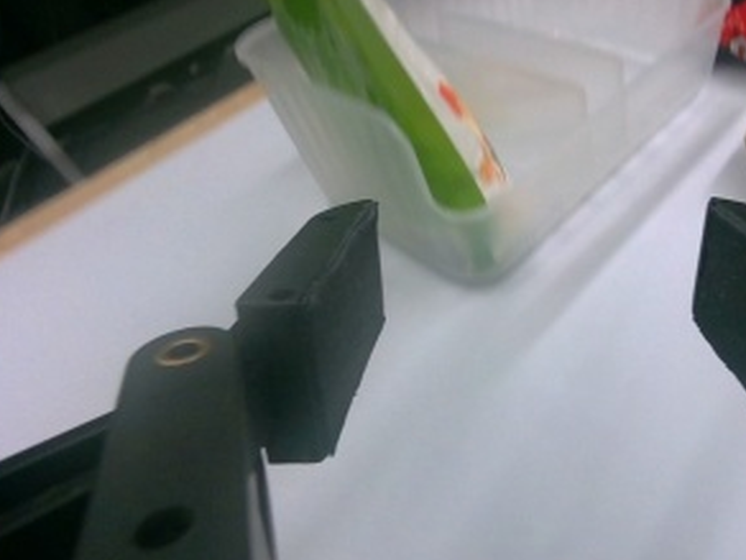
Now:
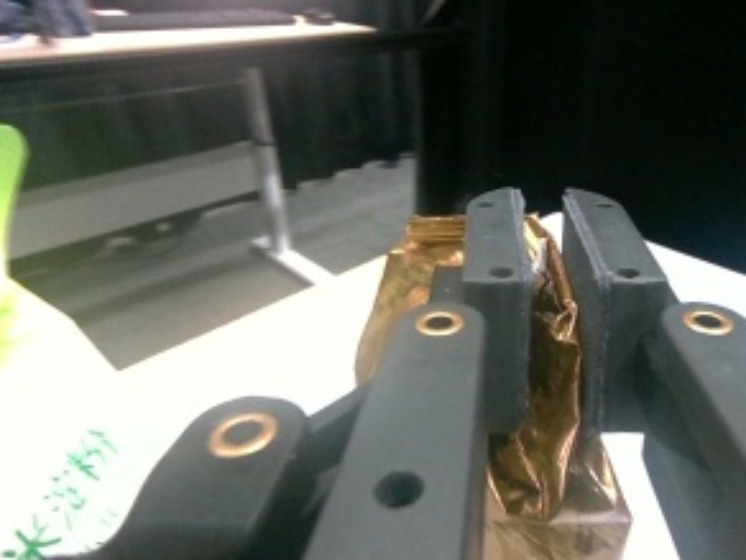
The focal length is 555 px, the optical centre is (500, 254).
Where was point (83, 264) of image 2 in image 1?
[135, 114]
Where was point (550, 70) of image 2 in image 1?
out of view
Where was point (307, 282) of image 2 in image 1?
hidden
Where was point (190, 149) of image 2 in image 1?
out of view
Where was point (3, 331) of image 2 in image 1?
out of view
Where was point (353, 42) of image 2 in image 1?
out of view
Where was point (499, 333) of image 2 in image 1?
moved
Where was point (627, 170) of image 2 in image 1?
out of view
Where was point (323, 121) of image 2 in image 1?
out of view
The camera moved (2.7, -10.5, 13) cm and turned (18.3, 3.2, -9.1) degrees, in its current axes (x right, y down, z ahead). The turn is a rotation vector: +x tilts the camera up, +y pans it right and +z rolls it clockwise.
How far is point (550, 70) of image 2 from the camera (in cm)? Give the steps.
In image 1: out of view, so can't triangulate
Depth ≈ 121.3 cm
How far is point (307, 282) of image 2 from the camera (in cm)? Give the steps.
In image 1: hidden, so can't triangulate
Depth ≈ 160.8 cm
